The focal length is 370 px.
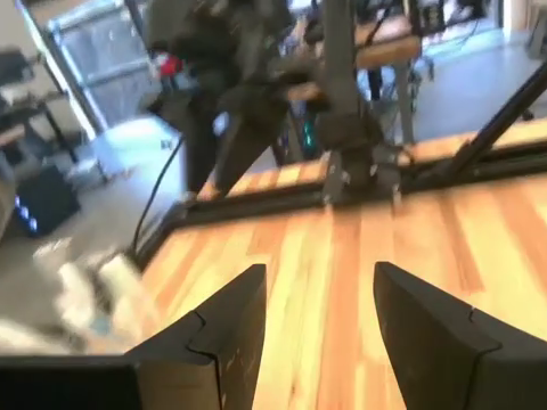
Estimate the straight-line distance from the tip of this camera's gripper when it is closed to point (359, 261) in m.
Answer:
0.377

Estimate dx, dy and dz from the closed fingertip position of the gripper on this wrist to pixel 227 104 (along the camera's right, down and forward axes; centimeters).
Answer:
(-4.8, -9.3, 16.0)

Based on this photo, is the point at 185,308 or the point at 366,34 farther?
the point at 366,34

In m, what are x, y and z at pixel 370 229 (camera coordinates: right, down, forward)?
(0.139, 0.035, 0.519)

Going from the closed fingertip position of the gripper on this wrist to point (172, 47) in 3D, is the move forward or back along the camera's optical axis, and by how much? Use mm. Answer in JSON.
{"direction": "forward", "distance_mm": 151}

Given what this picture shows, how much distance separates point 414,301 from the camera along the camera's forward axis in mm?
78

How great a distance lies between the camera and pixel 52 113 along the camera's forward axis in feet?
13.789

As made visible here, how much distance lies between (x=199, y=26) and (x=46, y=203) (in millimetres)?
3588

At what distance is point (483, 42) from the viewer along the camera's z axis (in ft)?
13.321

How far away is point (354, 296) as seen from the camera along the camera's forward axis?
1.374 ft

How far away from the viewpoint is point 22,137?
11.470 ft

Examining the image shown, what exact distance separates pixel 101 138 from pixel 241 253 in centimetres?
526.1

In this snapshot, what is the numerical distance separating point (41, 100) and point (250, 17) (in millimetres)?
4346

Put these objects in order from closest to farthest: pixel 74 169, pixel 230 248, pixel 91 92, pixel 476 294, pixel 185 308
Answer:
pixel 476 294 < pixel 185 308 < pixel 230 248 < pixel 74 169 < pixel 91 92

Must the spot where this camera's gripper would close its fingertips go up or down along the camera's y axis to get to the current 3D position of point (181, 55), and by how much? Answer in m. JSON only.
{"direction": "up", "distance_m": 0.130}

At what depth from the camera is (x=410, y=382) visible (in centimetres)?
8.1

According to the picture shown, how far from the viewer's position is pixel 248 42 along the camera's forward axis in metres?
0.284

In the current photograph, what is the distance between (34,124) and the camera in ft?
13.173

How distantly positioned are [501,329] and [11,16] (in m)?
5.732

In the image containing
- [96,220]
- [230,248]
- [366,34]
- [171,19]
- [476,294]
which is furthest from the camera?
[96,220]

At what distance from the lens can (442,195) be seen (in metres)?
0.531

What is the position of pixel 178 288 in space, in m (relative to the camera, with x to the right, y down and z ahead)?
(-0.138, 0.122, 0.542)

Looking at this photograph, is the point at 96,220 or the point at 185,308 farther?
the point at 96,220

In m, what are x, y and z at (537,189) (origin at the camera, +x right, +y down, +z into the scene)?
(0.355, -0.021, 0.476)

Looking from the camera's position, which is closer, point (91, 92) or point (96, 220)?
point (96, 220)

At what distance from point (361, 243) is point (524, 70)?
11.610 ft

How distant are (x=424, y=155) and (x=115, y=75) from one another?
507.3 centimetres
